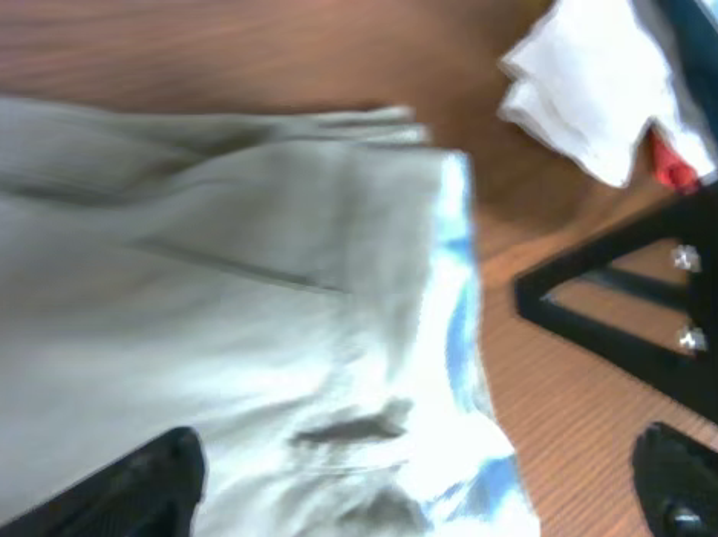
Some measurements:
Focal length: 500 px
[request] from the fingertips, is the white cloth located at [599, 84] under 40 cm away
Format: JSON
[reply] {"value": true}
